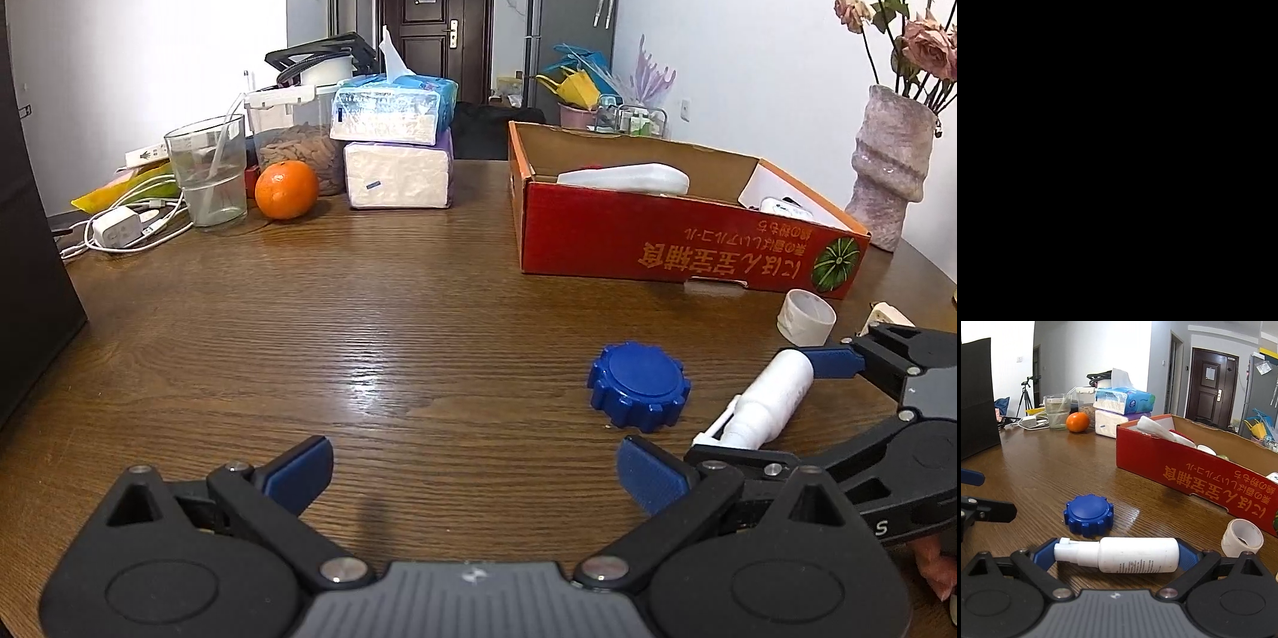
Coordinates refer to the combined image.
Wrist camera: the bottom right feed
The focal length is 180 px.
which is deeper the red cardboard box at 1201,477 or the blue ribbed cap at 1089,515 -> the red cardboard box
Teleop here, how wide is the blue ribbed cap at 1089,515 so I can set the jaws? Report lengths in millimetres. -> 51 millimetres
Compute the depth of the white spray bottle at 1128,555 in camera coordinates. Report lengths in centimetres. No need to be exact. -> 12 centimetres
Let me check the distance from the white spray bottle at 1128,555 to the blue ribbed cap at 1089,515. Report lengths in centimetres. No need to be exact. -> 7 centimetres
